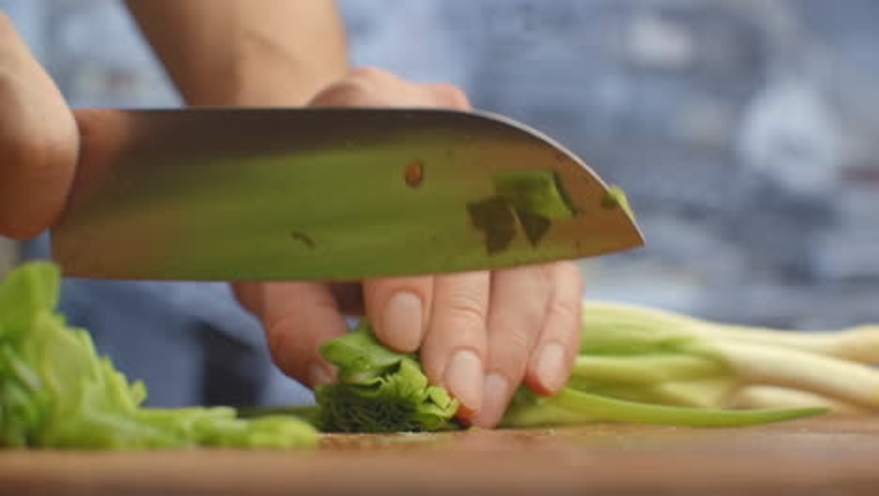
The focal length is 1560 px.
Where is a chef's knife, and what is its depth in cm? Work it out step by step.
Pixel: (327, 194)
Edge pixels: (74, 194), (615, 194)
Apparent size = 615 - 74 = 541 px
Real size: about 16.0 cm
Depth = focal length * real size / apparent size = 1560 * 16.0 / 541 = 46.1 cm
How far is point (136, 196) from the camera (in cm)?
46.4
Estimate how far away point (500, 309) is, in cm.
51.1
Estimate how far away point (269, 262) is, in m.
0.473
